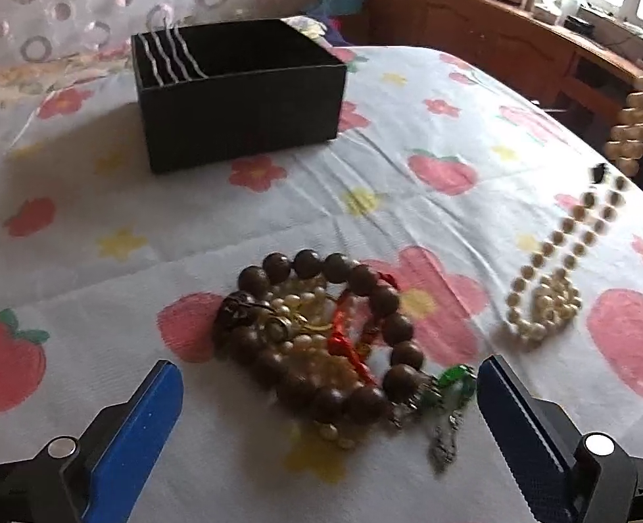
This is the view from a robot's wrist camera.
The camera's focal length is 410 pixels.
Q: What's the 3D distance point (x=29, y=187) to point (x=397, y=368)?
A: 24.8 cm
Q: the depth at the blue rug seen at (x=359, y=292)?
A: blue rug not visible
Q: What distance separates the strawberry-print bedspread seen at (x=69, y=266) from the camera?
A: 17.5 cm
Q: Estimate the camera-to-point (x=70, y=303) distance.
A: 16.2 cm
